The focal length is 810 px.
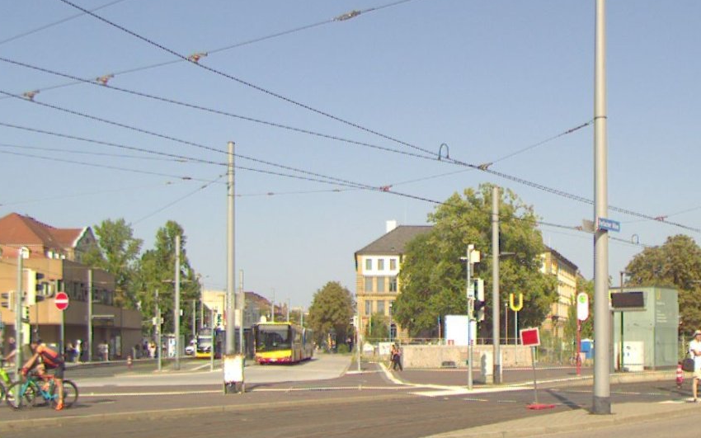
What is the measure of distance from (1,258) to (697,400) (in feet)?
202

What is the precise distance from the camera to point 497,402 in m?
20.3

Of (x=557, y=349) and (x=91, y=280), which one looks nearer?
(x=557, y=349)

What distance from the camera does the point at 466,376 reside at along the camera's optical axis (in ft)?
88.6

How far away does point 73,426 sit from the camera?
15789 mm

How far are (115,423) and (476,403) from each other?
8.77 meters

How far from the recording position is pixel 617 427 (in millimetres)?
13663

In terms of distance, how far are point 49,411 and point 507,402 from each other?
1089cm

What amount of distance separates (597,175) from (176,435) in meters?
9.53

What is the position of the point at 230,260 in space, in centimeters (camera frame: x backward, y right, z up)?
(-2661, -380, -131)

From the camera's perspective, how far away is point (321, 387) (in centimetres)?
2583

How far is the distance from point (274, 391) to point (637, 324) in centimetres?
2334

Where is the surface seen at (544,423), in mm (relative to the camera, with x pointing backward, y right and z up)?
(-13879, 3443, -3469)

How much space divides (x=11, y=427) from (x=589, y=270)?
11571mm

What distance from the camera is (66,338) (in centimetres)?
6309

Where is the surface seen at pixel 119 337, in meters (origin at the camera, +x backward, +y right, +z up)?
(-78.64, -21.74, -10.92)

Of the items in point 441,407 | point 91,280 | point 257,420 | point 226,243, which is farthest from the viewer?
point 91,280

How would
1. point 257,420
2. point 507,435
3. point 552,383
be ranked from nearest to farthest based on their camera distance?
1. point 507,435
2. point 257,420
3. point 552,383

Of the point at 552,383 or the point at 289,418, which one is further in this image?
the point at 552,383

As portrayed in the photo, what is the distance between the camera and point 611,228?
650 inches

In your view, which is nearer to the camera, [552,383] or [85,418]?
[85,418]

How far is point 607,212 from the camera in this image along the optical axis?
16.5 metres

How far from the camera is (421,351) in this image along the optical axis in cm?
4976
